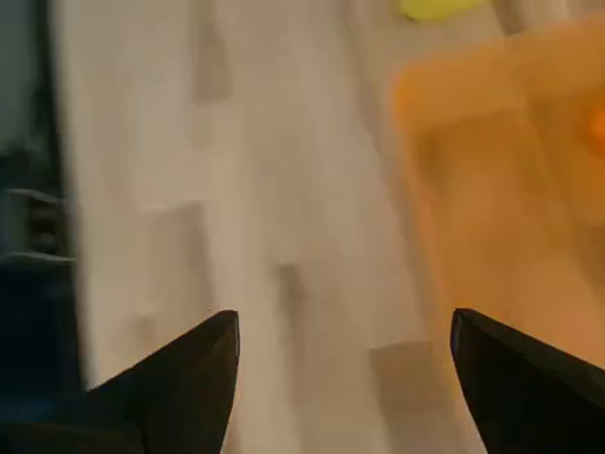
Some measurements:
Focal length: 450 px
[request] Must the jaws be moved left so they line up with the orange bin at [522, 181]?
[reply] no
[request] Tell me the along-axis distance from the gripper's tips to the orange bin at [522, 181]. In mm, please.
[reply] approx. 171 millimeters
